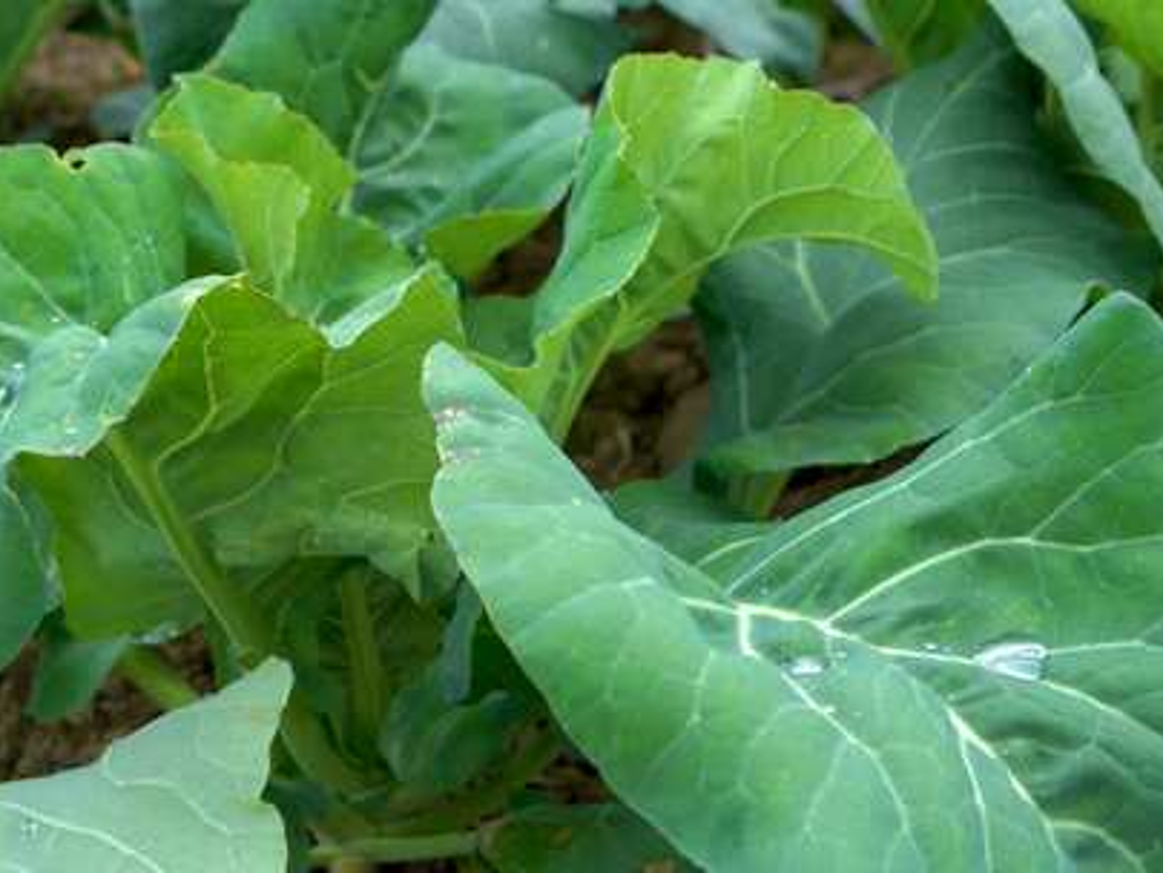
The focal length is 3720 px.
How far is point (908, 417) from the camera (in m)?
1.360
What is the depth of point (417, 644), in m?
1.357
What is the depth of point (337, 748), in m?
1.364
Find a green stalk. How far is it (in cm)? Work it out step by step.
Pixel: (234, 618)
Opposite edges: (113, 432), (346, 791)
Size in pixels = sqrt((346 - 113)**2 + (791 - 432)**2) = 428 px
Physical size ~ 15.0 cm
Distance = focal length * physical size / size in pixels = 3720 * 15.0 / 428 = 130.4 cm
